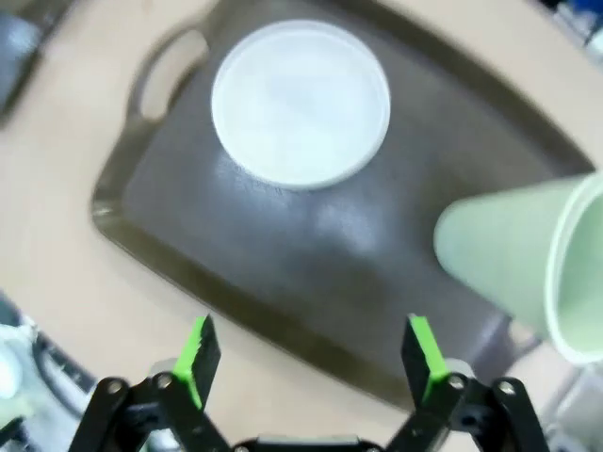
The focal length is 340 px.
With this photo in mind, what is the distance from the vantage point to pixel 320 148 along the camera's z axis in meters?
0.252

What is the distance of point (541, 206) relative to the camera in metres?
0.123

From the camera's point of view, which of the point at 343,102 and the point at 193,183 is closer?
the point at 343,102

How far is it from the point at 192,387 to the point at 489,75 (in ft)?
0.969

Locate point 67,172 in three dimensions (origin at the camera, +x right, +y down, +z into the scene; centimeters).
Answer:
(-23.1, -6.0, 27.2)

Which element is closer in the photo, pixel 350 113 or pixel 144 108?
pixel 350 113

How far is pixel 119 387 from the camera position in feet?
0.284

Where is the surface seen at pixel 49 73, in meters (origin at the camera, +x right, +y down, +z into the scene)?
(-0.275, -0.173, 0.264)

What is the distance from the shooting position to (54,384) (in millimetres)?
439

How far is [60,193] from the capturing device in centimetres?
27.3

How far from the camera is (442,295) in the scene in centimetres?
27.1

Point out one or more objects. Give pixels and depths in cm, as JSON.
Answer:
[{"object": "white bowl", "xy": [300, 103], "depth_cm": 24.7}, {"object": "pale green cup", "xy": [513, 265], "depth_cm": 13.3}]

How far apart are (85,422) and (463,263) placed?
0.214 m

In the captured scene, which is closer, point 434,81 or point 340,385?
point 434,81

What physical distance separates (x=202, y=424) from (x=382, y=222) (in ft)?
0.712

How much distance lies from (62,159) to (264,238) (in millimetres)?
219

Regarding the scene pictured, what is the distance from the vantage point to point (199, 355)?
0.375 feet

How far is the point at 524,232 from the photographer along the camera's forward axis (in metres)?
0.128
